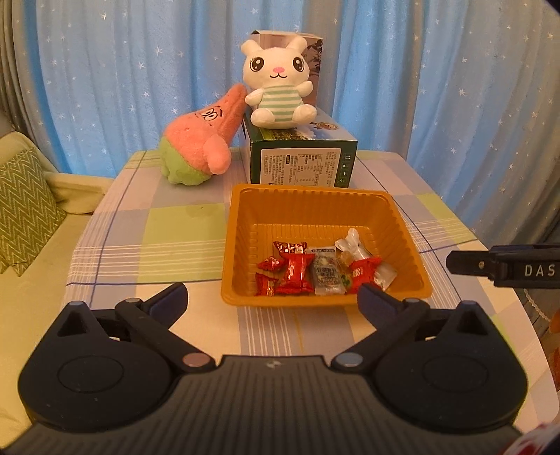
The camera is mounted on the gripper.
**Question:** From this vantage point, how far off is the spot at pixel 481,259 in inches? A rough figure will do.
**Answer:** 6in or so.

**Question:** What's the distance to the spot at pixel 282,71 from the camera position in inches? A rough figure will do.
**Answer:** Its depth is about 16in.

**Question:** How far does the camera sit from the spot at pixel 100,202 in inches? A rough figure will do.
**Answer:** I'd say 18in.

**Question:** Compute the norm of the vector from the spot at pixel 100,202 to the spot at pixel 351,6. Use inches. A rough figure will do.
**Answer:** Somewhere around 31in.

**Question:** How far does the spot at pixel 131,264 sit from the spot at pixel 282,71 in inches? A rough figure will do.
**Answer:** It comes to 16in.

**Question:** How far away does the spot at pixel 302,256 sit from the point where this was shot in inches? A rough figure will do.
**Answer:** It's about 14in away.

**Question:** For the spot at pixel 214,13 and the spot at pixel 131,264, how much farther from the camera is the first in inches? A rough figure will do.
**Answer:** by 8in

